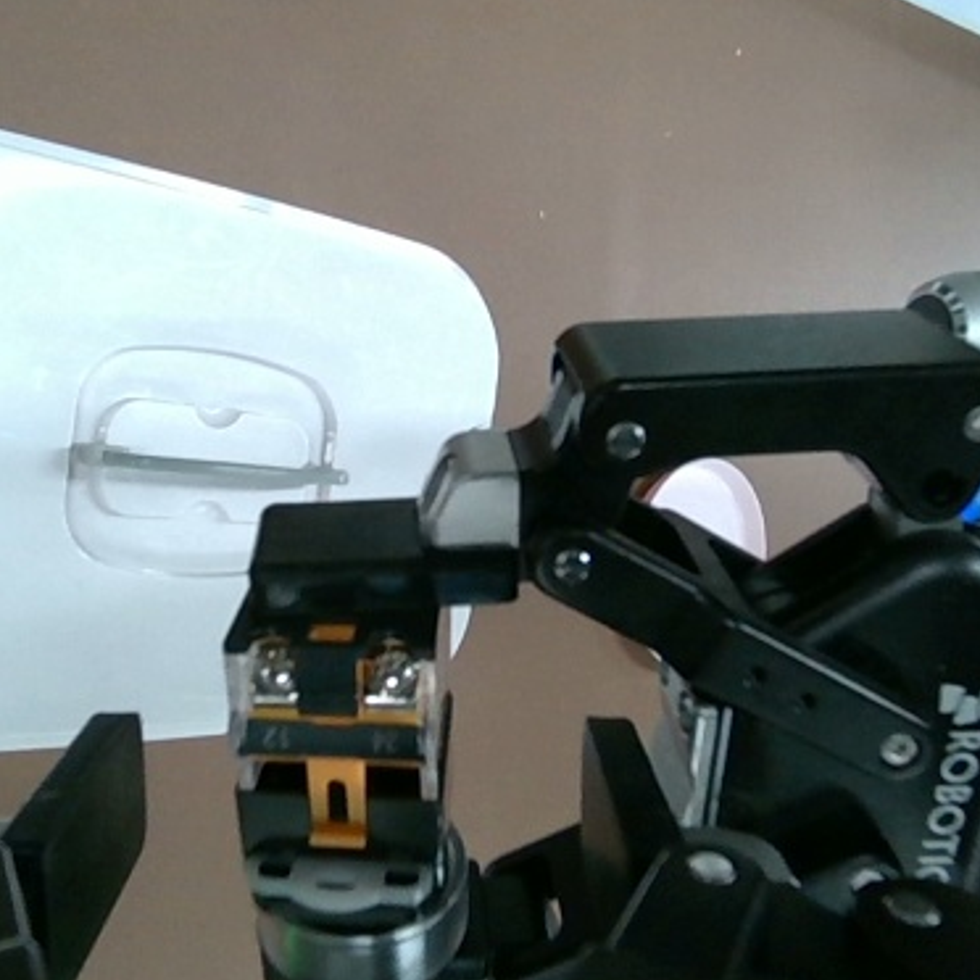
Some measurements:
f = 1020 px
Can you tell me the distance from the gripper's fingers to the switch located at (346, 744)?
2.3 cm.
